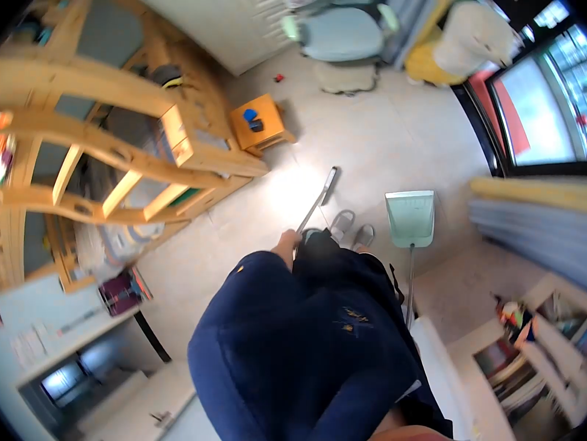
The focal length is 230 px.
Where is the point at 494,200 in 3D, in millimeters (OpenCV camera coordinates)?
(1443, -162, 1131)

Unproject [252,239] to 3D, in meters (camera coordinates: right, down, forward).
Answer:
(-0.271, 0.124, 1.489)

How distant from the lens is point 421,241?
3.337ft

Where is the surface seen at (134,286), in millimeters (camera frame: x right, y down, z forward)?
(-1812, 727, 2016)

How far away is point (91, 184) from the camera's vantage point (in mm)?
1398

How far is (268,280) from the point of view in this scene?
0.264 m

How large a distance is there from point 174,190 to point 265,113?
2.170 ft

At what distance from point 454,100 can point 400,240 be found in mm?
1200

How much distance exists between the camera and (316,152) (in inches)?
57.35

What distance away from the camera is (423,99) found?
48.65 inches

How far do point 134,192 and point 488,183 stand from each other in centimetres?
260.2

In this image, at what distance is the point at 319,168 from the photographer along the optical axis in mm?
1453

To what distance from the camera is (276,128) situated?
1.230 m

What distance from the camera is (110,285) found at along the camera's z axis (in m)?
1.711

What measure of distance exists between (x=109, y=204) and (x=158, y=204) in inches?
12.02

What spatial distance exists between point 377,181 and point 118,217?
1.880 meters

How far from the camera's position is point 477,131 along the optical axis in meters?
1.179
